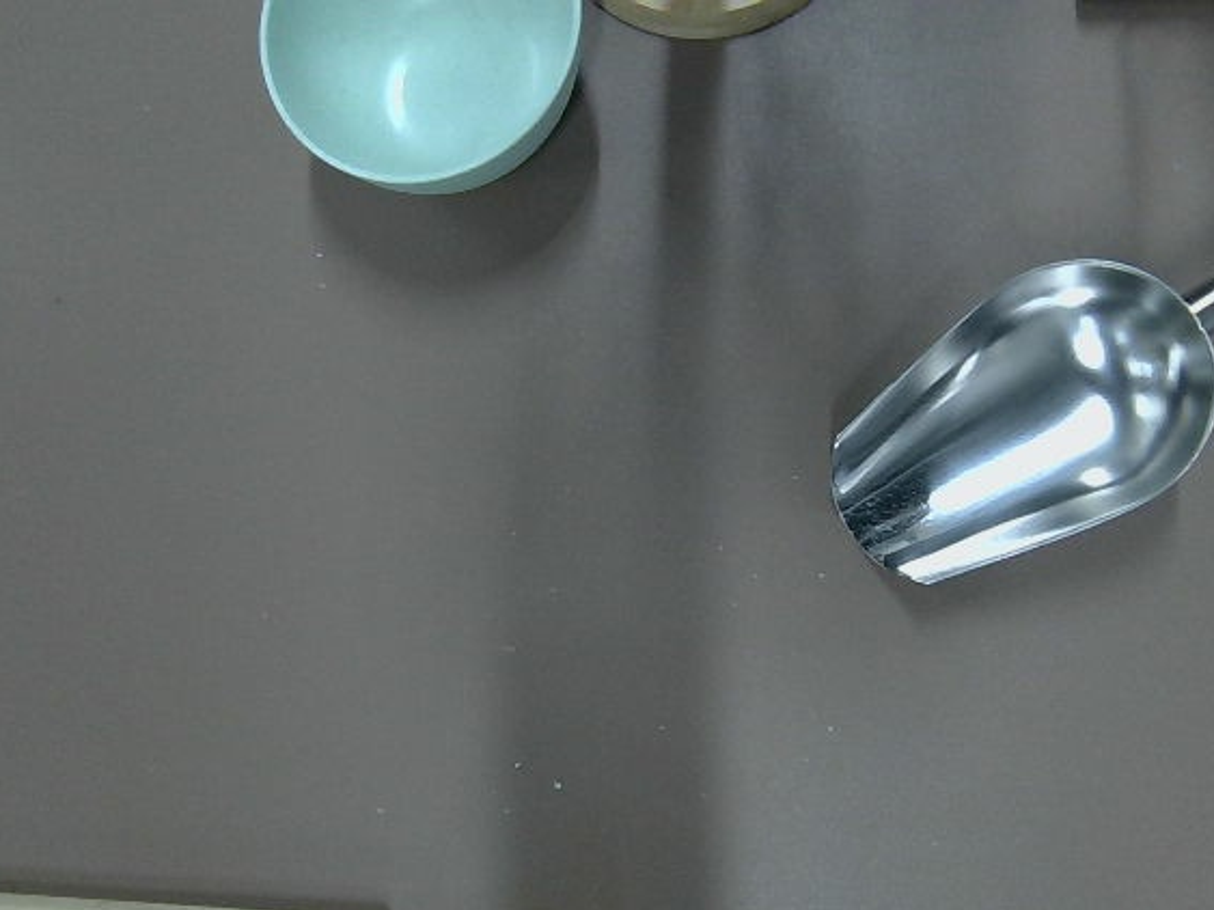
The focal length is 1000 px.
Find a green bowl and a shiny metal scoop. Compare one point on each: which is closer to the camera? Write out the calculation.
Green bowl: at (419, 95), depth: about 45.1 cm
Shiny metal scoop: at (1061, 408), depth: about 38.5 cm
Comparison: 38.5 < 45.1
Answer: shiny metal scoop
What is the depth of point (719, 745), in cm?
41.9
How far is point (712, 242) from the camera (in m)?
0.44
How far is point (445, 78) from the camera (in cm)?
45.0
